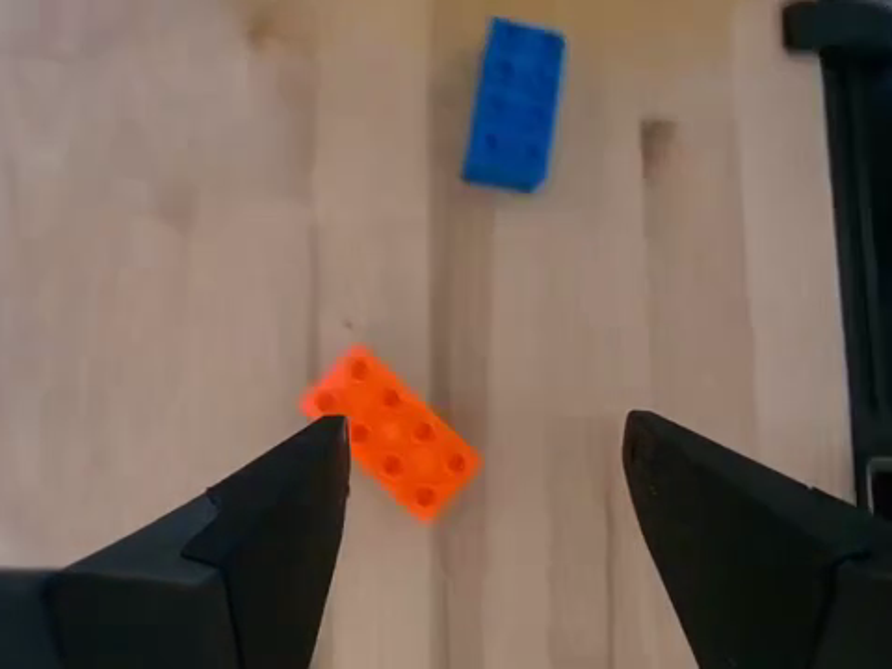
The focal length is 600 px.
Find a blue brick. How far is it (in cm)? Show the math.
Pixel: (511, 104)
Edge pixels: (472, 99), (559, 113)
Span in pixels = √((559 - 472)² + (113 - 99)²) = 88 px
Real span ≈ 3.4 cm
Distance = focal length × real span / span in pixels = 600 × 3.4 / 88 = 23.2 cm
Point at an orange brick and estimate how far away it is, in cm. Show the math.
Pixel: (389, 432)
Edge pixels: (326, 371), (455, 495)
Span in pixels = √((455 - 326)² + (495 - 371)²) = 179 px
Real span ≈ 6.4 cm
Distance = focal length × real span / span in pixels = 600 × 6.4 / 179 = 21.5 cm
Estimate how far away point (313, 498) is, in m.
0.08
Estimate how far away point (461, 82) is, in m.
0.25
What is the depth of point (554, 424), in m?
0.24
